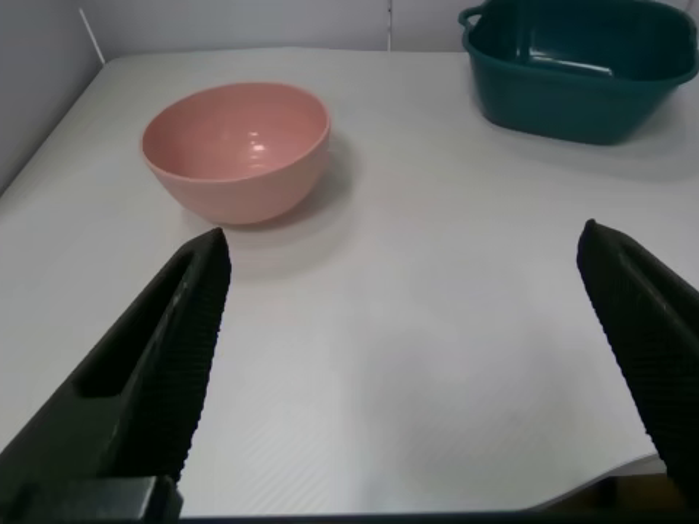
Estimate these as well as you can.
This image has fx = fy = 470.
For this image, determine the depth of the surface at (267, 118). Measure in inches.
17 in.
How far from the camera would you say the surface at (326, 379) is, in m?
0.29 m.
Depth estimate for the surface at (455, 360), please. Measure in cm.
29 cm.
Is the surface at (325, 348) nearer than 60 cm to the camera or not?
Yes.
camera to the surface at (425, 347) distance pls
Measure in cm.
30 cm.
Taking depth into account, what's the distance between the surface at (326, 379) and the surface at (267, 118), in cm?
26 cm.
